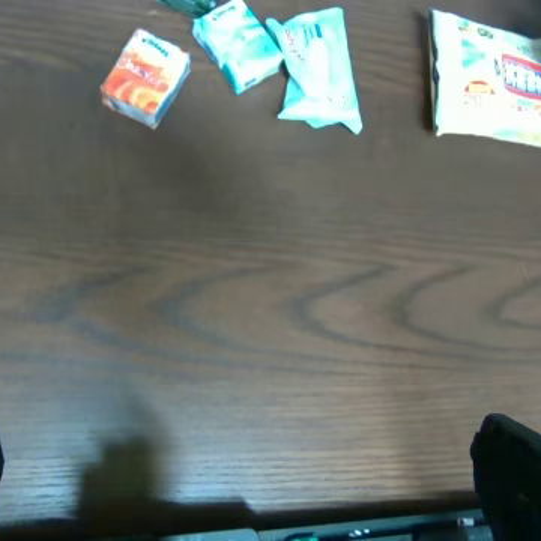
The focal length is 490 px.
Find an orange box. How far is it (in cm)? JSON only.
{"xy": [149, 72], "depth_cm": 41.8}
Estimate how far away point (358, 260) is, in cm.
44.8
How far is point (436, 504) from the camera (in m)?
0.415
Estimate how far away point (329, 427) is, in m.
0.411
